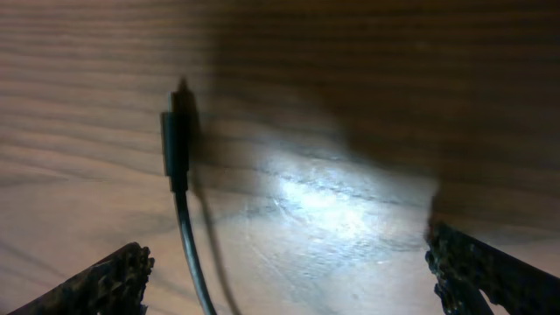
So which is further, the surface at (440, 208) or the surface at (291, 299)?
The surface at (291, 299).
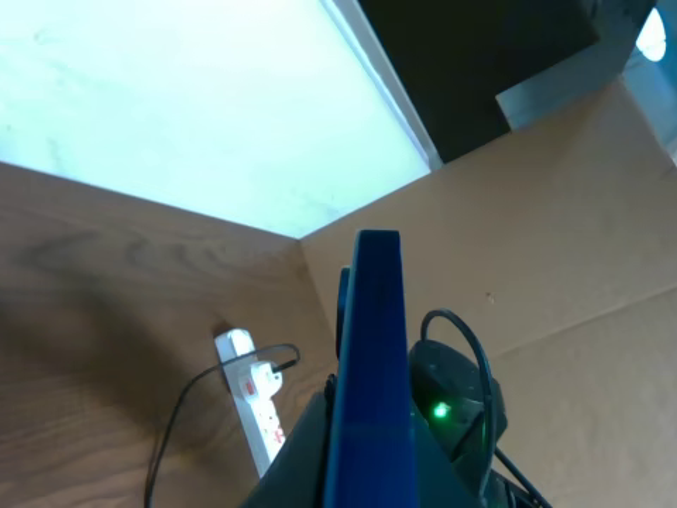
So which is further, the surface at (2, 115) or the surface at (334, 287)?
The surface at (334, 287).
